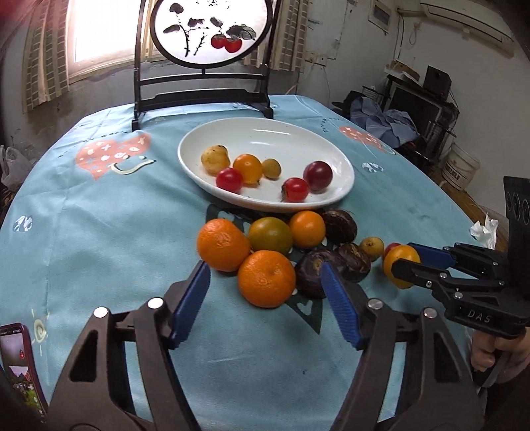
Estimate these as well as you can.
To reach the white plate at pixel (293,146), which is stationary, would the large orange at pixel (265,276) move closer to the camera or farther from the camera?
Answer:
farther
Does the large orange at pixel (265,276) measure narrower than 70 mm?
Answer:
Yes
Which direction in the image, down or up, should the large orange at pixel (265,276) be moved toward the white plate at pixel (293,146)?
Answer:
up
